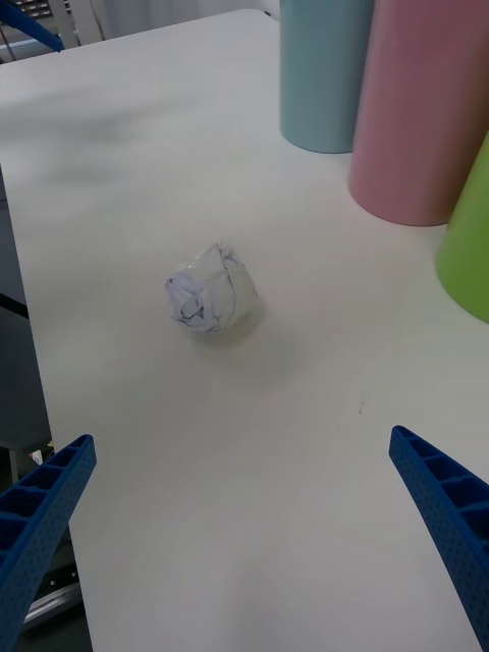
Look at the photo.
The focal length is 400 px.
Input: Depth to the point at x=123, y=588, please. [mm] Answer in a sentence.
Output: It's about 264 millimeters away.
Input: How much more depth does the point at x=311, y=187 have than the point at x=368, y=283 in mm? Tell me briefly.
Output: by 98 millimeters
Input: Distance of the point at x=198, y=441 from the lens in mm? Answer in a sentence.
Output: It's about 321 millimeters away.
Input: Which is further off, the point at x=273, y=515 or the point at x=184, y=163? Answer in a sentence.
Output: It would be the point at x=184, y=163.
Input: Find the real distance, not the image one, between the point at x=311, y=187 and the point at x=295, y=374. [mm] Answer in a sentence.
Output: That's roughly 269 millimeters.
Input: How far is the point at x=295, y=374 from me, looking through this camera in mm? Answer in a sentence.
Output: The camera is 351 millimeters from the point at x=295, y=374.
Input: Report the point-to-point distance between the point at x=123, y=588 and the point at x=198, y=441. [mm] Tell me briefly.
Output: roughly 110 millimeters
